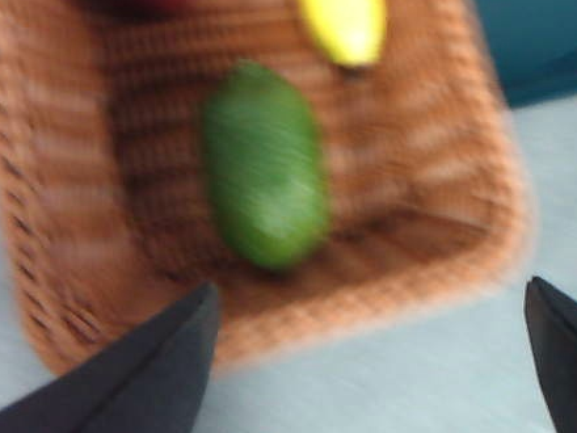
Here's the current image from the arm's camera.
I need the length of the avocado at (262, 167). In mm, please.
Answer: 88 millimeters
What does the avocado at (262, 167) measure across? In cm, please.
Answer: 4.8 centimeters
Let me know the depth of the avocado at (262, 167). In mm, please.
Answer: 231 millimeters
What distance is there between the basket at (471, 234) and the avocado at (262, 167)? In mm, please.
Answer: 94 millimeters
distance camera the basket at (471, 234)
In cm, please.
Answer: 25.7 centimeters
